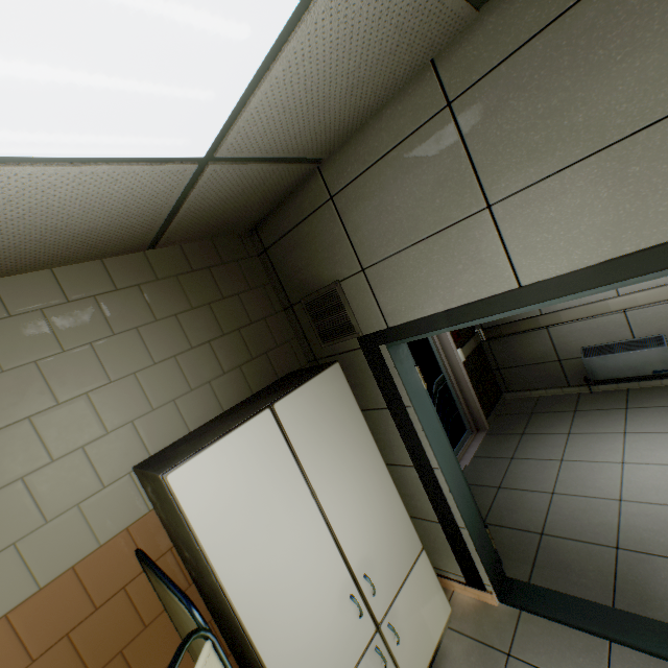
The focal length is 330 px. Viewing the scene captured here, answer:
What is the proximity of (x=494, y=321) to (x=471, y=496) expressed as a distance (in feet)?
10.1

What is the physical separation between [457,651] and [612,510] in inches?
65.7

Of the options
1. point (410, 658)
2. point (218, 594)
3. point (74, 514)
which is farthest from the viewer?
point (410, 658)

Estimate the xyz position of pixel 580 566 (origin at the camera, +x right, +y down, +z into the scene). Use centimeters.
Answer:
(180, 169, 244)

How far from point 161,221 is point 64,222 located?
476 mm

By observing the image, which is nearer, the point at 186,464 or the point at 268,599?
the point at 186,464

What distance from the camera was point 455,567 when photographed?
8.51ft

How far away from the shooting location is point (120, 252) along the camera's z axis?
200 centimetres

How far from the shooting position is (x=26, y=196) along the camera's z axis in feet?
3.92

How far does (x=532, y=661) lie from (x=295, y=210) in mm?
3229

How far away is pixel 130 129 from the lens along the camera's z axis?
3.64 feet

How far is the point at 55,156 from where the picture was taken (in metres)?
1.08

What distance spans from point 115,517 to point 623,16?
9.86ft

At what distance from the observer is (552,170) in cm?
136

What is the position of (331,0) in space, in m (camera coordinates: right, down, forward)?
(-0.01, -0.97, 0.97)

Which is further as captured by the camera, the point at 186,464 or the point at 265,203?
the point at 265,203

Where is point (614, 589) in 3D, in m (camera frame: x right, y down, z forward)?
(1.86, 1.69, 2.21)

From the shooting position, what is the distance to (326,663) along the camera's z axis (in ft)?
5.63

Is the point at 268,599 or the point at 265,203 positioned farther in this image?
the point at 265,203

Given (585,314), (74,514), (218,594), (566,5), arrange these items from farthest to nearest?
(585,314), (74,514), (218,594), (566,5)

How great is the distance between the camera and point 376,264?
2.06 meters

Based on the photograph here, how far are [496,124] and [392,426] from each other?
75.2 inches

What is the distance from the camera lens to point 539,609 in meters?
2.27
